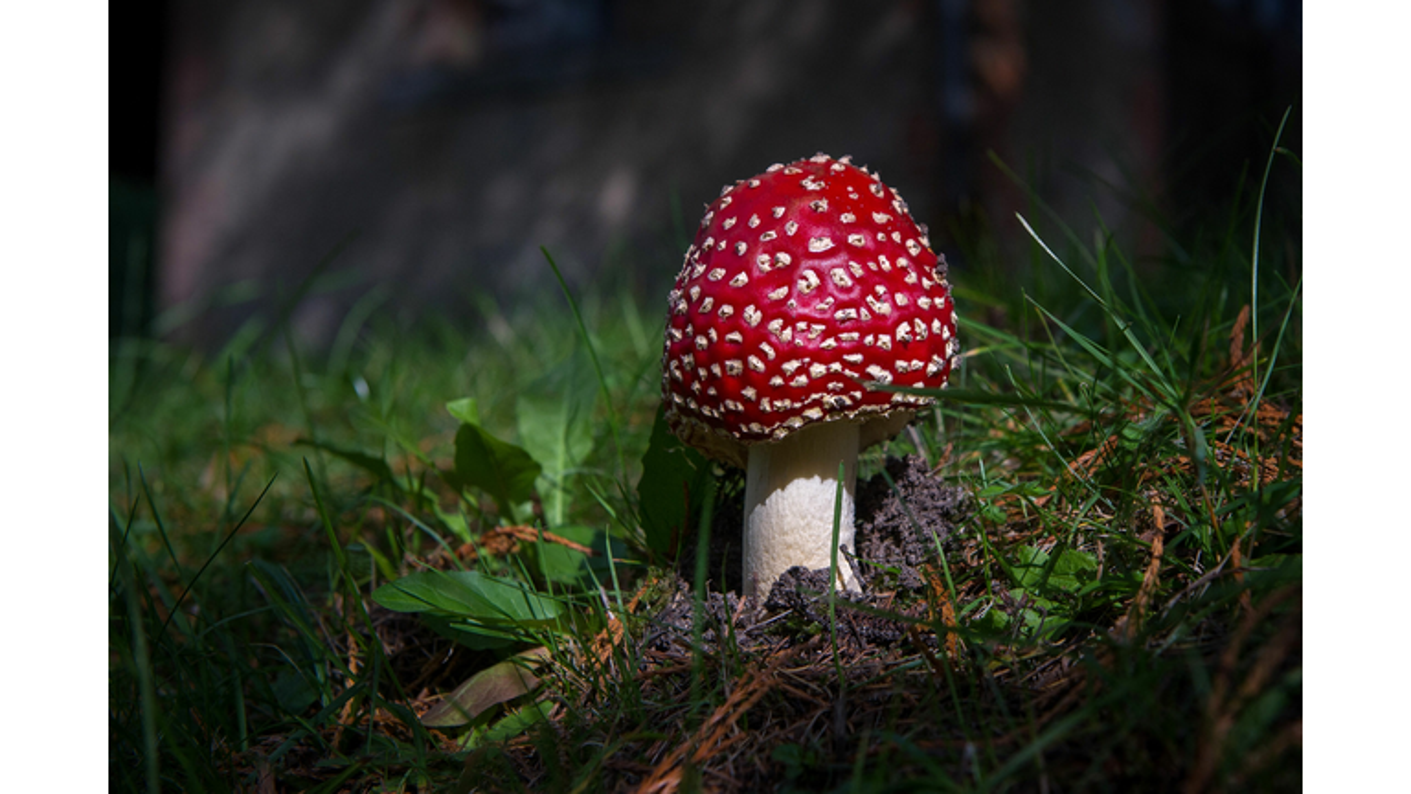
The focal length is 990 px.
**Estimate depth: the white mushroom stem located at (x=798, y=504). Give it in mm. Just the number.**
275

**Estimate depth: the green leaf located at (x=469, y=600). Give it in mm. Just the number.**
267

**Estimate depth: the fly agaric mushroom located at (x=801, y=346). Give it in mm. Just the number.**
241

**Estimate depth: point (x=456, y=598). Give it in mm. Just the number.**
267

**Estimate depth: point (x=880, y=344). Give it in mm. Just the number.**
243

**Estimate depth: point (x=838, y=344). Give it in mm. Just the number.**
241

